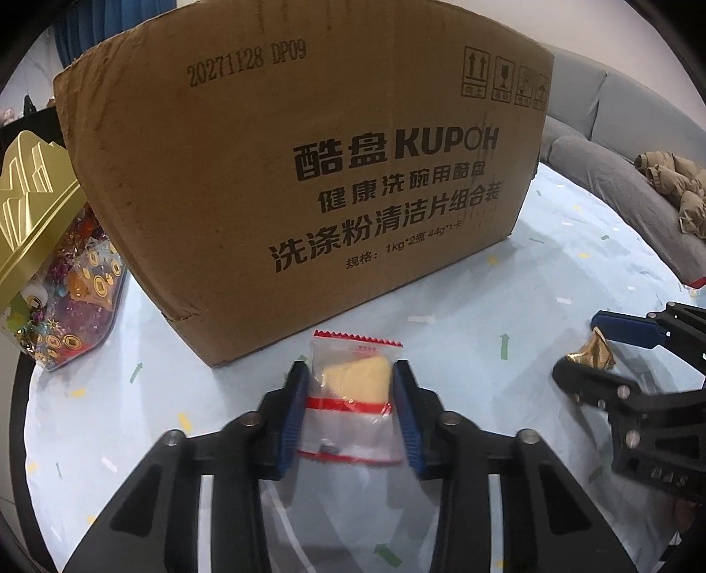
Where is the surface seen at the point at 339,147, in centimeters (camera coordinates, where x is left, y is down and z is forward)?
(0.4, -5.0, 7.9)

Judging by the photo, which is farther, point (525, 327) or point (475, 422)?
point (525, 327)

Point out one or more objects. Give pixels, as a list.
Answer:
- clear packet [351,403]

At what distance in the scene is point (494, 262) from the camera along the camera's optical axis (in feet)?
0.557

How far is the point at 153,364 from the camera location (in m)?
0.132

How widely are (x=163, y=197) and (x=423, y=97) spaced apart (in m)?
0.093

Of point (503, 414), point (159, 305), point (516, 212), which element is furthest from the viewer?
point (516, 212)

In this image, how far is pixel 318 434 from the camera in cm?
10.3

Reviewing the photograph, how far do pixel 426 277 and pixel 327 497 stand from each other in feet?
0.433

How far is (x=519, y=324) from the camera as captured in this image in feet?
0.452

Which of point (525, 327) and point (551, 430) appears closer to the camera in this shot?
point (551, 430)

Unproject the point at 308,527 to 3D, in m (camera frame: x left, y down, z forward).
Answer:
(0.017, 0.094, 0.081)

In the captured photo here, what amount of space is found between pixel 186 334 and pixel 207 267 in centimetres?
3.6

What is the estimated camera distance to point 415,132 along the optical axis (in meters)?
0.086

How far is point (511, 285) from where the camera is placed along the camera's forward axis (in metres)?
0.156

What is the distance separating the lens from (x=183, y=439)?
0.204 feet

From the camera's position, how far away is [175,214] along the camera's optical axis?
6.7cm

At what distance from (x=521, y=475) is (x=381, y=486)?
6.2 centimetres
